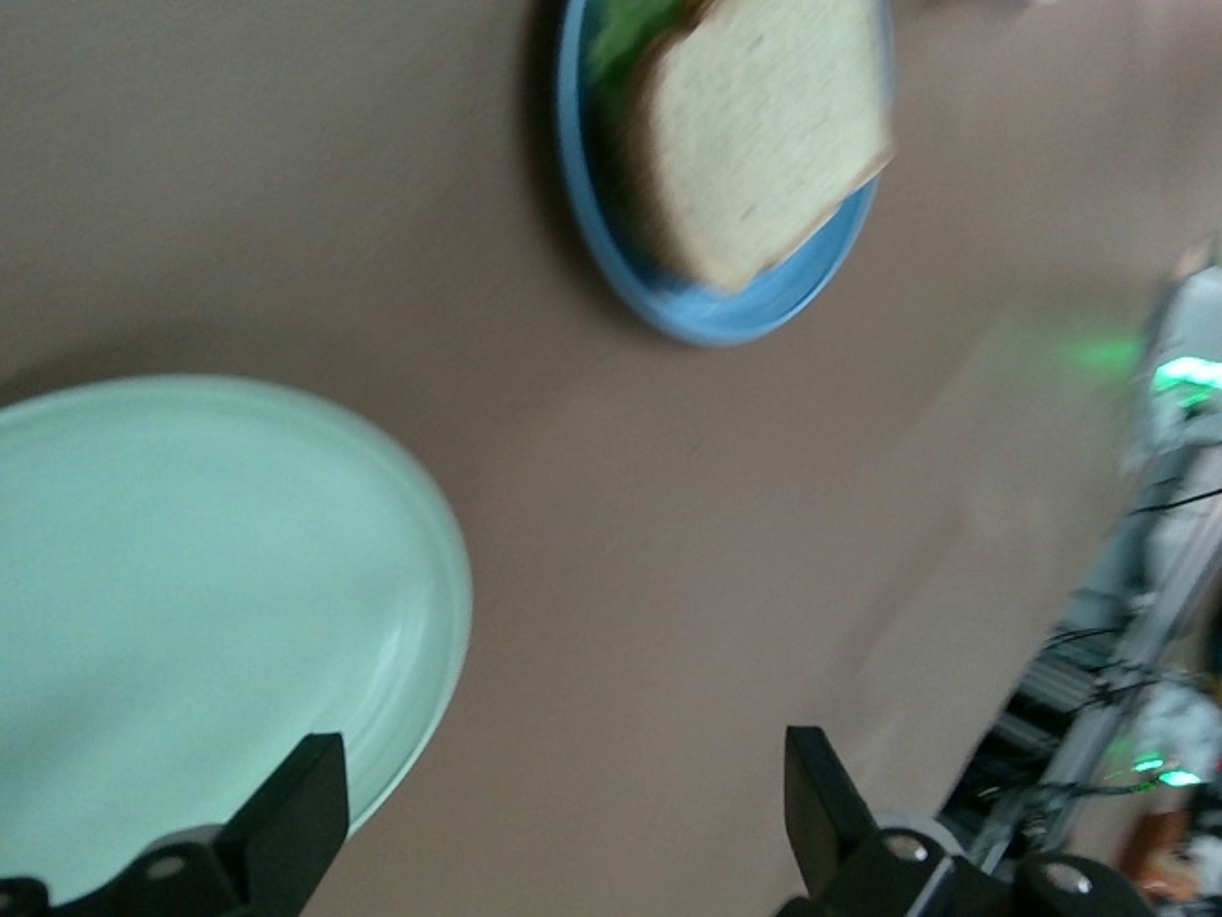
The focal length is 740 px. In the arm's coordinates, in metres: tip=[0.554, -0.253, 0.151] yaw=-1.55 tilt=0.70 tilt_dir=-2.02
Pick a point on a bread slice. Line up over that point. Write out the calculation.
Bread slice: pixel (757, 125)
Where the gripper would land: (347, 518)
Gap right in the image ~ 0.186 m
Gap up in the image ~ 0.135 m
Image right, in the arm's axes = (cos(yaw), sin(yaw)) = (cos(-1.55), sin(-1.55)) = (0.021, -1.000)
Image up, in the arm's axes = (-sin(yaw), cos(yaw)) = (1.000, 0.021)
Move = gap right * image right + gap up * image up = 0.186 * (0.021, -1.000) + 0.135 * (1.000, 0.021) = (0.139, -0.183) m
Target = tip + move = (0.554, -0.253) + (0.139, -0.183) = (0.693, -0.436) m
Length of the move = sqrt(0.139**2 + (-0.183)**2) = 0.230 m
Lined up already (within 0.02 m)? 0.230 >= 0.02, so no
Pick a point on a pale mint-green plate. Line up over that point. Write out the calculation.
Pale mint-green plate: pixel (235, 574)
Where the gripper would land: (347, 518)
Gap right in the image ~ -0.041 m
Gap up in the image ~ -0.010 m
Image right, in the arm's axes = (cos(yaw), sin(yaw)) = (cos(-1.55), sin(-1.55)) = (0.021, -1.000)
Image up, in the arm's axes = (-sin(yaw), cos(yaw)) = (1.000, 0.021)
Move = gap right * image right + gap up * image up = -0.041 * (0.021, -1.000) + (-0.010) * (1.000, 0.021) = (-0.011, 0.041) m
Target = tip + move = (0.554, -0.253) + (-0.011, 0.041) = (0.543, -0.212) m
Length of the move = sqrt((-0.011)**2 + 0.041**2) = 0.042 m
Lined up already (within 0.02 m)? 0.042 >= 0.02, so no
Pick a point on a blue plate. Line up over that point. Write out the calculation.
Blue plate: pixel (684, 310)
Where the gripper would land: (347, 518)
Gap right in the image ~ 0.166 m
Gap up in the image ~ 0.057 m
Image right, in the arm's axes = (cos(yaw), sin(yaw)) = (cos(-1.55), sin(-1.55)) = (0.021, -1.000)
Image up, in the arm's axes = (-sin(yaw), cos(yaw)) = (1.000, 0.021)
Move = gap right * image right + gap up * image up = 0.166 * (0.021, -1.000) + 0.057 * (1.000, 0.021) = (0.060, -0.165) m
Target = tip + move = (0.554, -0.253) + (0.060, -0.165) = (0.614, -0.418) m
Length of the move = sqrt(0.060**2 + (-0.165)**2) = 0.176 m
Lined up already (within 0.02 m)? 0.176 >= 0.02, so no
